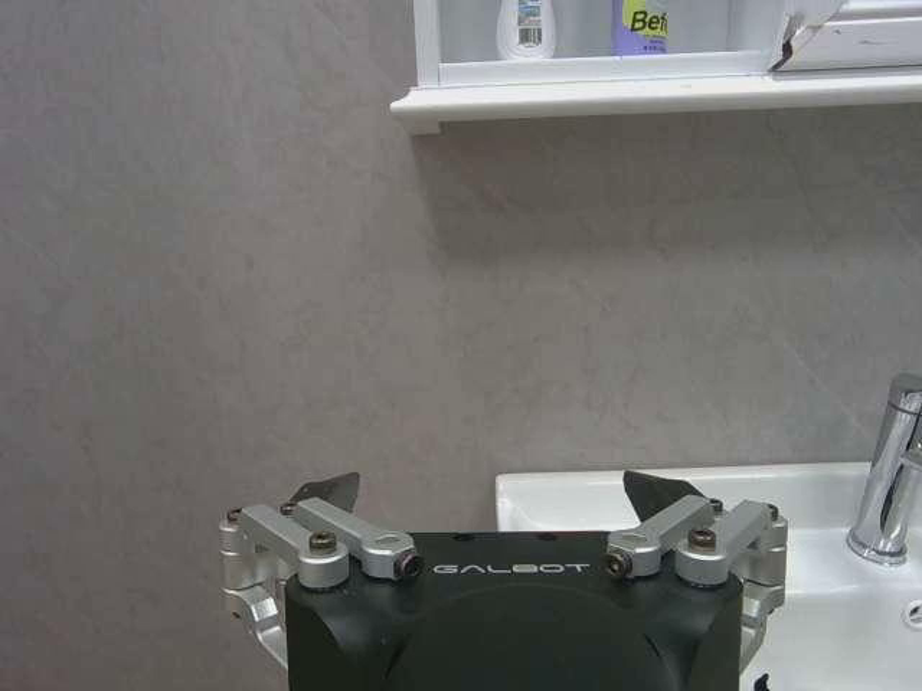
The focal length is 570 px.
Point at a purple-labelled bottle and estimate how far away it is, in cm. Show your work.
Pixel: (638, 20)
Opposite edges: (612, 28), (667, 28)
Apparent span = 667 - 612 = 55 px
Real span ≈ 4.3 cm
Distance = focal length · real span / apparent span = 570 · 4.3 / 55 = 44.6 cm
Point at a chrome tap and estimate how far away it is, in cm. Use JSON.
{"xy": [879, 533], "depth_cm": 56.9}
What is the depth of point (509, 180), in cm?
55.6
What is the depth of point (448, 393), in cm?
61.8
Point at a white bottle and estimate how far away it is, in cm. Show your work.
Pixel: (526, 32)
Opposite edges: (497, 30), (555, 30)
Apparent span = 555 - 497 = 58 px
Real span ≈ 4.7 cm
Distance = focal length · real span / apparent span = 570 · 4.7 / 58 = 46.2 cm
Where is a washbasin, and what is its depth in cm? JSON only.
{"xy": [846, 632], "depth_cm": 53.7}
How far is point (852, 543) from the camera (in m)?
0.589
